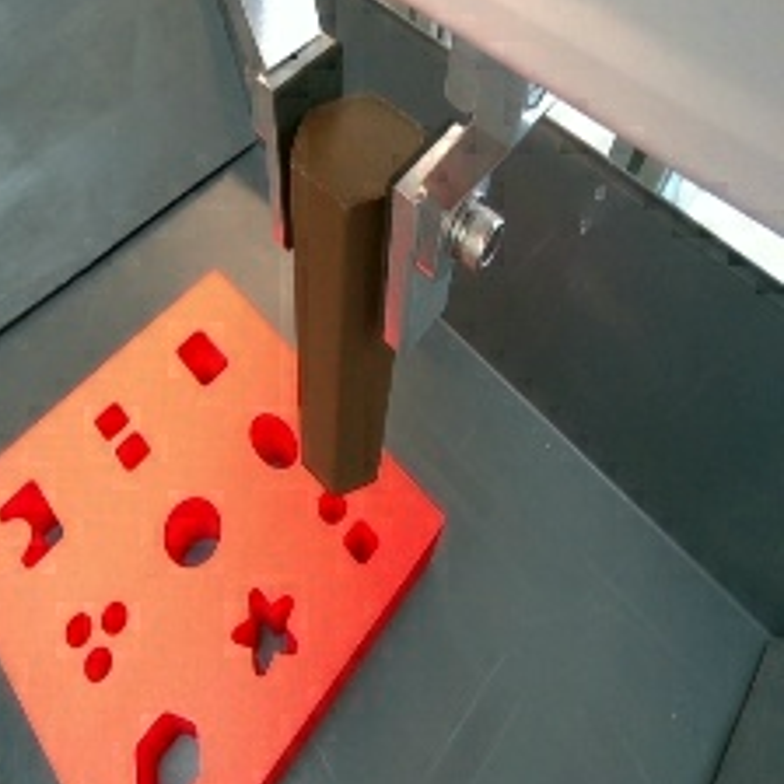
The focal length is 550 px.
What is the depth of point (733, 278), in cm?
28.8
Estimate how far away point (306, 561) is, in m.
0.331
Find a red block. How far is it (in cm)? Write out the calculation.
Position in the image: (208, 596)
Endpoints: (39, 420), (311, 722)
Apparent size = √((311 - 39)² + (722 - 420)²) = 406 px
Real size ≈ 23.2 cm
Depth = focal length · real size / apparent size = 550 · 23.2 / 406 = 31.4 cm
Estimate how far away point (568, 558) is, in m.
0.387
